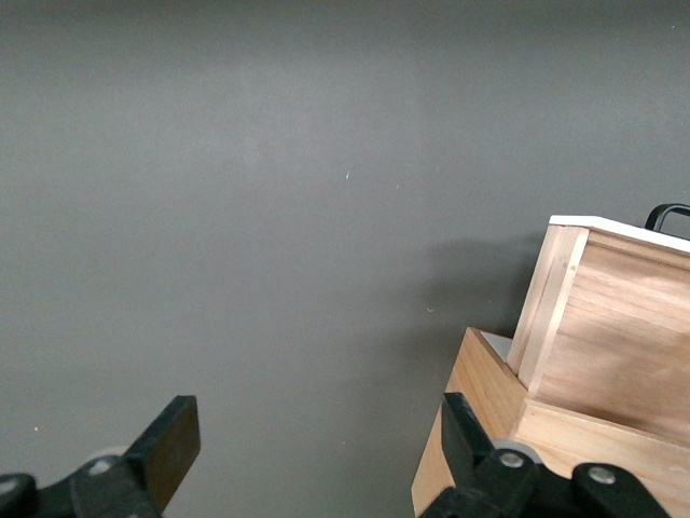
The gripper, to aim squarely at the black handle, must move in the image up.
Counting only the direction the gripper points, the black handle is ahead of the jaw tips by 22.0cm.
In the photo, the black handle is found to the right of the gripper.
